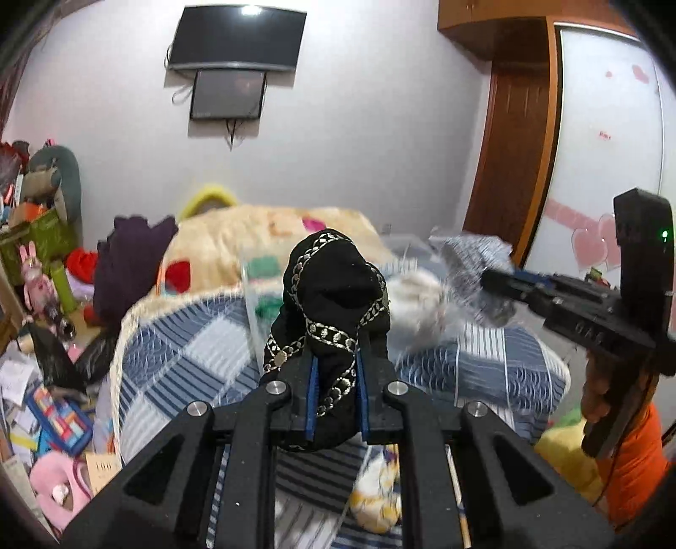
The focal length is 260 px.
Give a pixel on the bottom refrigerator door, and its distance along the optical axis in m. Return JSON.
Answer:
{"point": null, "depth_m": null}
So how much further back is pixel x=205, y=191 than pixel x=488, y=354, then (m)? No need to be exact. Return JSON.
Answer:
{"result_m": 1.0}
Locate the wooden door and estimate the distance from the camera (m). Return JSON.
Answer:
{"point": [515, 160], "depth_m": 1.6}
